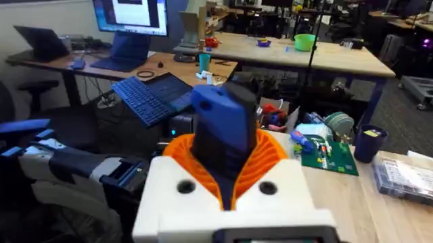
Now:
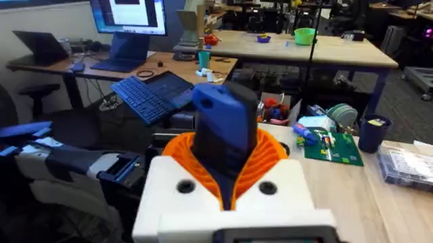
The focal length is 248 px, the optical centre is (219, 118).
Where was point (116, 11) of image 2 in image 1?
[118, 10]
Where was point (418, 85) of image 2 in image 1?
[414, 94]
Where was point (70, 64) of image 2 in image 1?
[69, 61]
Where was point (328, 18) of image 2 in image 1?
[328, 24]
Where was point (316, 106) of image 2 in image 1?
[313, 113]
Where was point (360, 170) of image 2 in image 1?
[355, 179]
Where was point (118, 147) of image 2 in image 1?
[116, 147]
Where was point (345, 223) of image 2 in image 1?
[339, 231]
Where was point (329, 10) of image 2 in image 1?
[329, 16]
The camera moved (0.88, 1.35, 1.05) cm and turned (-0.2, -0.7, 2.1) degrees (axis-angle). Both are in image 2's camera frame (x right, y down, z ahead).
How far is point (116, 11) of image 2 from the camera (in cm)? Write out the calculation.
Same point in image 1: (118, 10)
Lens distortion: small
With the camera's turn undone = (118, 10) rotated by (0.2, 0.7, -2.1) degrees = (117, 13)
Shift in y = 13 − 11 = 2 px, too small to triangulate
Depth by eye ≈ 185.2 cm
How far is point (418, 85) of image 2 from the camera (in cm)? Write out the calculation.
Same point in image 1: (414, 94)
Lens distortion: small
With the camera's turn undone = (414, 94) rotated by (0.2, 0.7, -2.1) degrees = (418, 86)
Shift in y = 86 − 85 = 1 px, too small to triangulate
Depth by eye ≈ 351.1 cm
